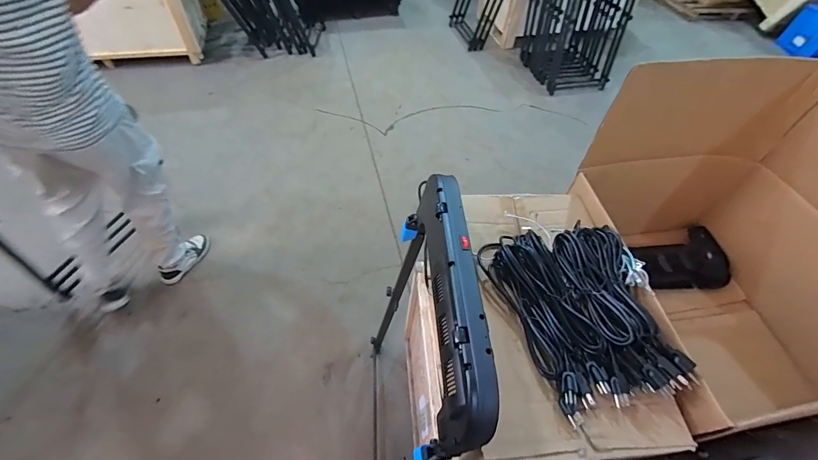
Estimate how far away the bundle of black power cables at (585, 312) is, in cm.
67.8
